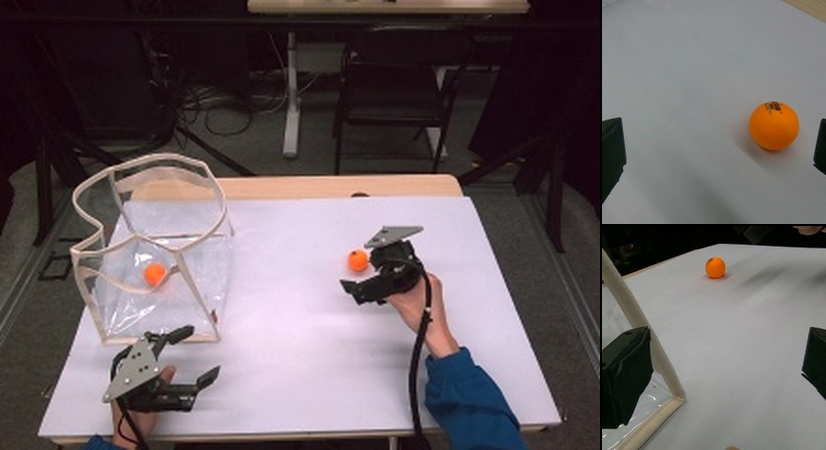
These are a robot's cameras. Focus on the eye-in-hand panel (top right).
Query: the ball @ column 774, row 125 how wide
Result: To fit around the ball @ column 774, row 125, the fingers should spread 0.038 m.
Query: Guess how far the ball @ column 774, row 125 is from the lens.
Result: The range from the camera to the ball @ column 774, row 125 is 0.155 m.
